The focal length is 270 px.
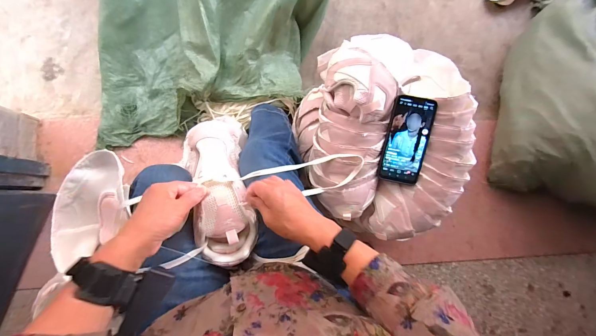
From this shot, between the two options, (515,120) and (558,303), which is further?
(558,303)

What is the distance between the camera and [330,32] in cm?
102.2

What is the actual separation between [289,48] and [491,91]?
0.819 metres

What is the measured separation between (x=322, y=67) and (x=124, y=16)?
1.942 feet

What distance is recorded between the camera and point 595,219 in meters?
0.938

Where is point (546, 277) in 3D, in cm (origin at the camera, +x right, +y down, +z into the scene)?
(93.9, 41.3, 102.7)

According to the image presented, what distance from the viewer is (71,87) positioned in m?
0.879

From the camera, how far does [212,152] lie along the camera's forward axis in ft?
1.477

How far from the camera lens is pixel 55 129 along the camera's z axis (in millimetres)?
824

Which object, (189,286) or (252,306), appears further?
(189,286)

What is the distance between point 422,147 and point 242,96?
515 millimetres

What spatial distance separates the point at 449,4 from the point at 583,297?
1.246 metres

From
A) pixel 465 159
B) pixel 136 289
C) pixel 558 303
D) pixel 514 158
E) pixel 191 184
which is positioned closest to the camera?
pixel 136 289

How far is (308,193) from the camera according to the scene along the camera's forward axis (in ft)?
1.581

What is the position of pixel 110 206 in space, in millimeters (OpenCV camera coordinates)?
(-332, 68, 481)

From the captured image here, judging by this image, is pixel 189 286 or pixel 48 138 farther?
pixel 48 138

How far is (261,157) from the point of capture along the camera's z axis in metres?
0.476

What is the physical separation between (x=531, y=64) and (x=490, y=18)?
15.47 inches

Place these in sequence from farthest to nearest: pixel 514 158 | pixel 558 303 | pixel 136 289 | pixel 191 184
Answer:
pixel 558 303
pixel 514 158
pixel 191 184
pixel 136 289

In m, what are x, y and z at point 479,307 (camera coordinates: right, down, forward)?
(0.626, 0.480, 0.934)

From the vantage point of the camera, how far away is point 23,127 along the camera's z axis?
756mm

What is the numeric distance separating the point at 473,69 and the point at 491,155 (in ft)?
1.191

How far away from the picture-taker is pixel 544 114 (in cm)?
85.7
